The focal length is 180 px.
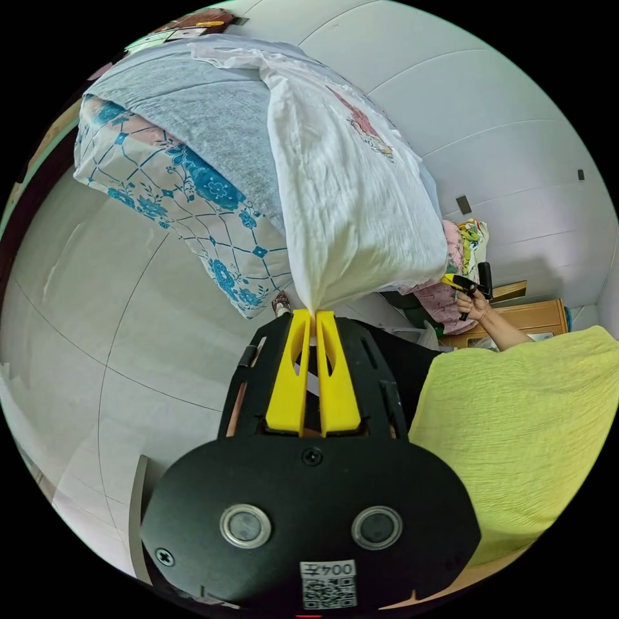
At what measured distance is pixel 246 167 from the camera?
0.151 m

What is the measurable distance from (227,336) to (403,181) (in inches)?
47.73

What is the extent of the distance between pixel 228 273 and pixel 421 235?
446mm

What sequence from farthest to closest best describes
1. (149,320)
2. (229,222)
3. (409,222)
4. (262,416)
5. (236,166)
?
(149,320)
(409,222)
(229,222)
(236,166)
(262,416)

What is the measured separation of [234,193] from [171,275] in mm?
1146

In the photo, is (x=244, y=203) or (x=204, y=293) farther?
(x=204, y=293)

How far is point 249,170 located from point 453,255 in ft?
5.599

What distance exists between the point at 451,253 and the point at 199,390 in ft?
7.198

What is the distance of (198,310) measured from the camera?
3.400ft

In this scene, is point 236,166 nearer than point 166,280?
Yes

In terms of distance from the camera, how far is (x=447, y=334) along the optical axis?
2033mm

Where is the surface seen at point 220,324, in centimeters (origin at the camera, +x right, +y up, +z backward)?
(-60.4, -6.0, -110.8)

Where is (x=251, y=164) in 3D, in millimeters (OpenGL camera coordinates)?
(-69, 168, -155)

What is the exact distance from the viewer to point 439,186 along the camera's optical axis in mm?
1171

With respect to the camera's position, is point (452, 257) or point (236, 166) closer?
point (236, 166)

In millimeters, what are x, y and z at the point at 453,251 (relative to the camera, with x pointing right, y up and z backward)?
(1209, 550, -1220)

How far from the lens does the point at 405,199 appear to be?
34.4 cm

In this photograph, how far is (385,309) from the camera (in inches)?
77.92

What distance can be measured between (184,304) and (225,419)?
1.224m

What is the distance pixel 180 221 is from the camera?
0.767 feet

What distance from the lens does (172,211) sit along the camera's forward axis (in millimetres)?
204

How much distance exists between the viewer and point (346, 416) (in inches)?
2.48

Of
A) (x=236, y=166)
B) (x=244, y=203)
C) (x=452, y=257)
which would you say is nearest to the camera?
(x=236, y=166)
